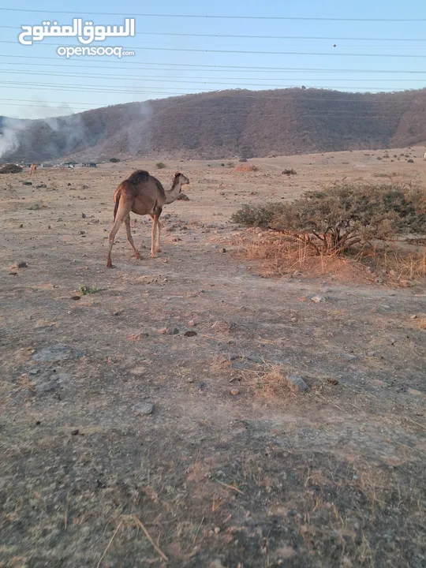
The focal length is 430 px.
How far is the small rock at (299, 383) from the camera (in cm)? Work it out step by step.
Opposite edges: (289, 375), (306, 391)
Physical span: about 21.1 cm
Span in the image = sqrt((306 - 289)^2 + (391 - 375)^2) = 23 px
Distance = focal length * physical span / span in the image = 430 * 21.1 / 23 = 394.5 cm
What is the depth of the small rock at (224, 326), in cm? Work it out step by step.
Opposite edges: (211, 325), (235, 328)
Physical span: about 28.6 cm
Span in the image = sqrt((235 - 211)^2 + (328 - 325)^2) = 24 px
Distance = focal length * physical span / span in the image = 430 * 28.6 / 24 = 512.4 cm
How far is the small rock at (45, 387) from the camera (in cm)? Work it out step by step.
Opposite edges: (35, 390), (59, 384)
Physical span: about 21.5 cm
Span in the image = sqrt((59 - 35)^2 + (390 - 384)^2) = 25 px
Distance = focal length * physical span / span in the image = 430 * 21.5 / 25 = 369.8 cm
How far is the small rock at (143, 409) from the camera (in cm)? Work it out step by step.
Opposite edges: (132, 408), (154, 408)
Physical span: about 18.3 cm
Span in the image = 154 - 132 = 22 px
Distance = focal length * physical span / span in the image = 430 * 18.3 / 22 = 357.7 cm
